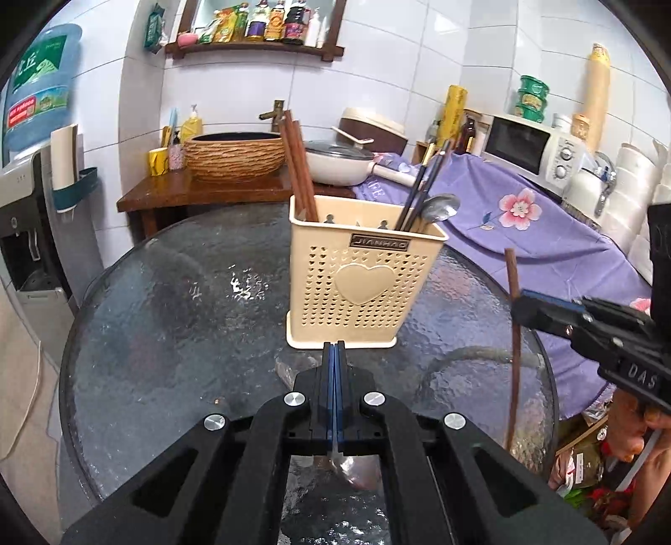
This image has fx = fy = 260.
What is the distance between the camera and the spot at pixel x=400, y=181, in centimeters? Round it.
78

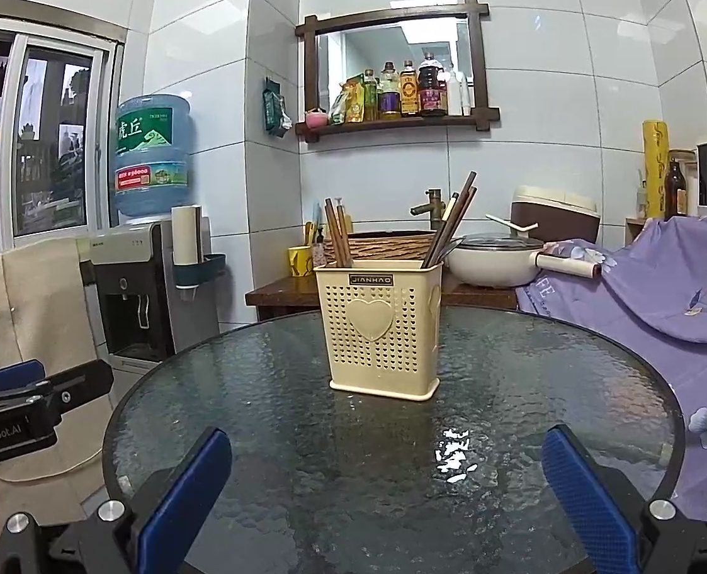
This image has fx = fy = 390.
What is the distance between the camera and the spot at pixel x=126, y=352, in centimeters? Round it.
112

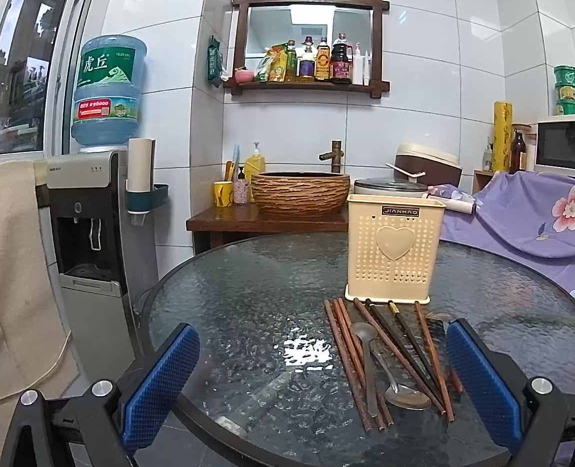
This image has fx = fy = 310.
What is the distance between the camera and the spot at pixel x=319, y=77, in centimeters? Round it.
125

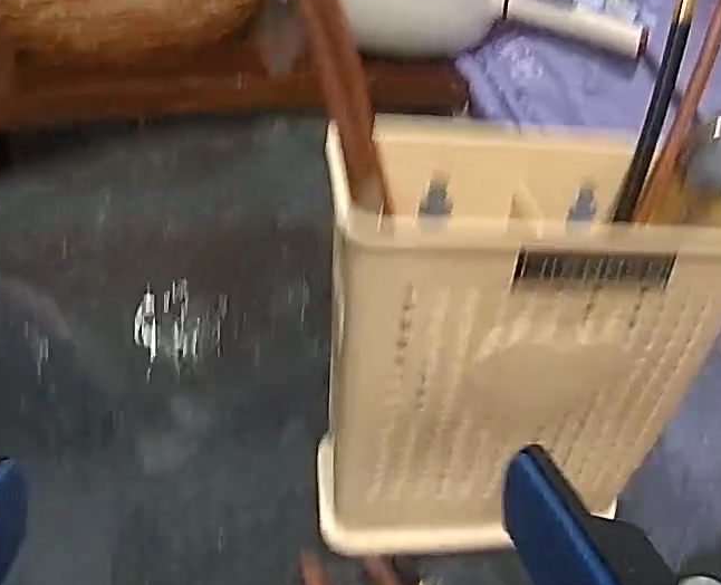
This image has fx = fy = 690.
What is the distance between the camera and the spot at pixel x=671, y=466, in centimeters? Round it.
32

